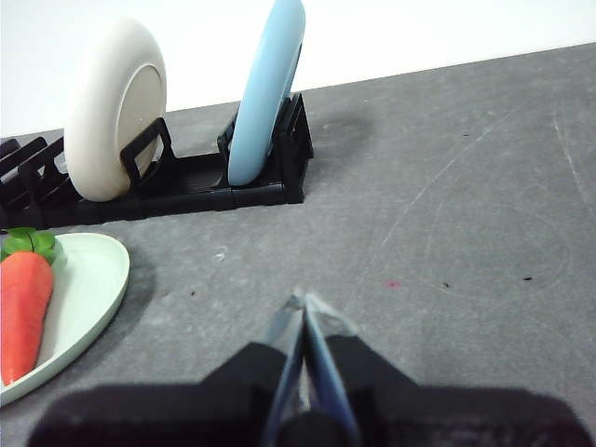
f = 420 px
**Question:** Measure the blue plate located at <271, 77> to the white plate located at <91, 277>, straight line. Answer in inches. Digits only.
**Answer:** 9.3

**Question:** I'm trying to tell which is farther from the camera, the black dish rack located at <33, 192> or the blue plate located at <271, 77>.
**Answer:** black dish rack

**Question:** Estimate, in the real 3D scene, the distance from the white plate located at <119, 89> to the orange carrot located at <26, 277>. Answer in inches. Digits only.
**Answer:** 7.1

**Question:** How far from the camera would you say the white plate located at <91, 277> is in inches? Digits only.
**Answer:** 14.8

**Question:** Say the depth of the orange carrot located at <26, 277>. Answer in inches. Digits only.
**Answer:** 13.4

